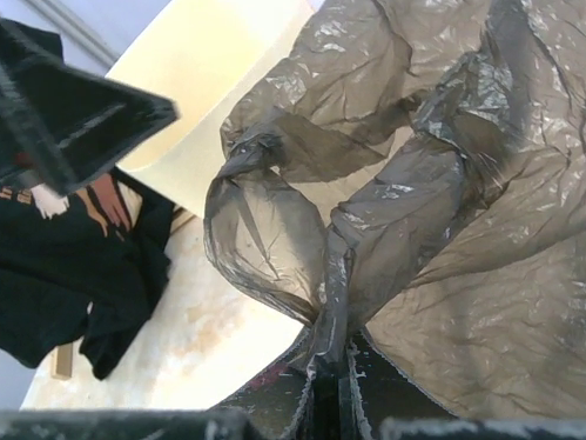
The distance from the camera to the surface at <248, 51> is 56.1 cm.
In the depth comparison of the surface at <312, 330> and the surface at <93, 371>, the closer one is the surface at <312, 330>.
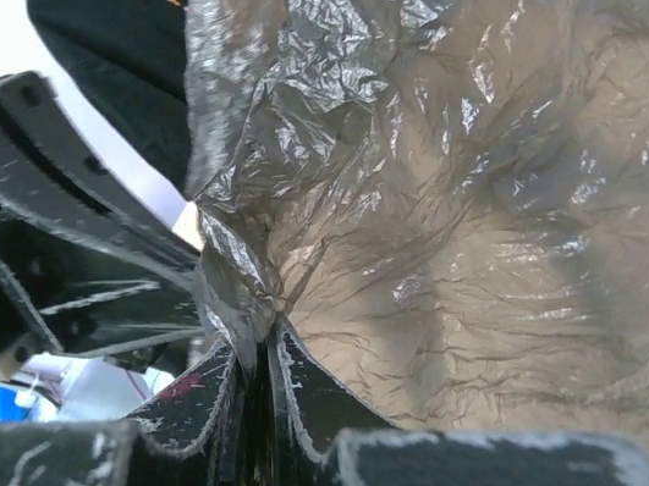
The distance from the camera to the surface at <480, 37> is 23.0 cm.
In the depth comparison of the surface at <166, 99> and the surface at <185, 324>, the closer one is the surface at <185, 324>.
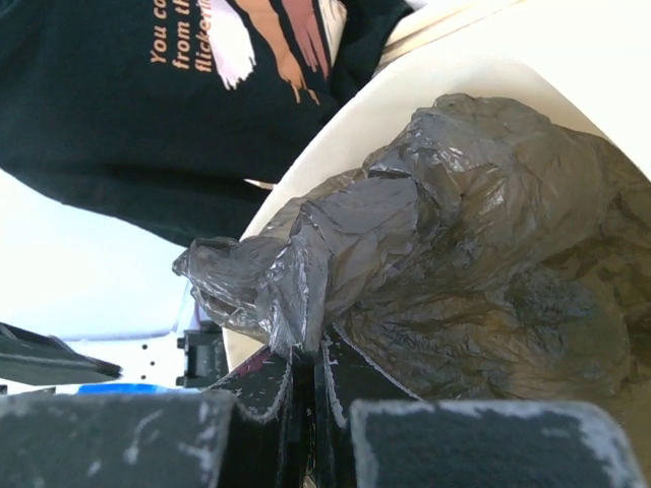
The distance from the camera to the bag seen at <299, 295> is 11.1 cm.
In the depth comparison of the surface at <280, 124> and the surface at <545, 389>, the closer one is the surface at <545, 389>.
